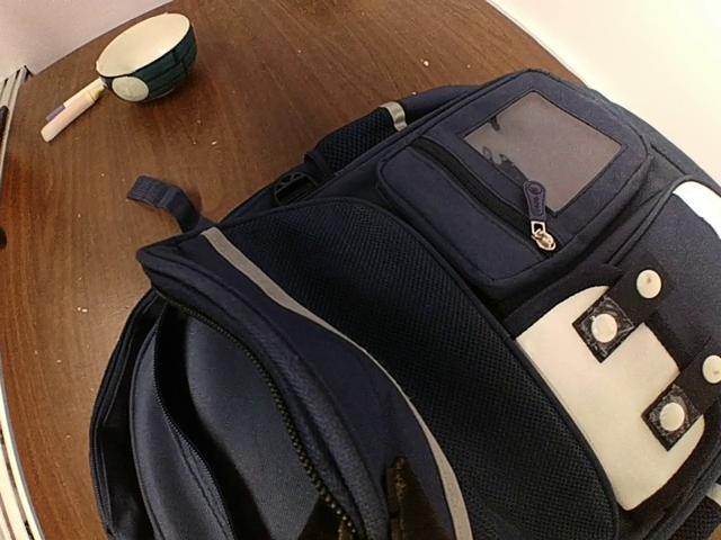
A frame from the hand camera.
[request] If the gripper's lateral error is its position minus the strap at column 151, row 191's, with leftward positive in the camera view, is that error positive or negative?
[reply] negative
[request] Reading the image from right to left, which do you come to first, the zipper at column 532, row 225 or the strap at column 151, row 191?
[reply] the zipper
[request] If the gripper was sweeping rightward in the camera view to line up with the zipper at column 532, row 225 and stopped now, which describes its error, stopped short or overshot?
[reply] stopped short
